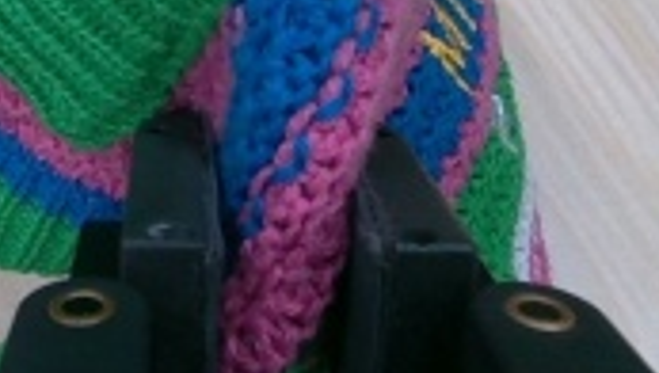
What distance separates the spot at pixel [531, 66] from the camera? 0.24 metres
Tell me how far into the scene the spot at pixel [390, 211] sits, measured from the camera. 0.08 metres
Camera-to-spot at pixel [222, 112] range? 0.09 metres
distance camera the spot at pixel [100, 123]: 0.09 metres
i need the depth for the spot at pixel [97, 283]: 0.07 metres
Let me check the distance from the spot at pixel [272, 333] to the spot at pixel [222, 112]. 0.02 metres
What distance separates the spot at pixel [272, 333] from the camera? 0.08 metres
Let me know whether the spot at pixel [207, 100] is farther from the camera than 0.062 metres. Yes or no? yes
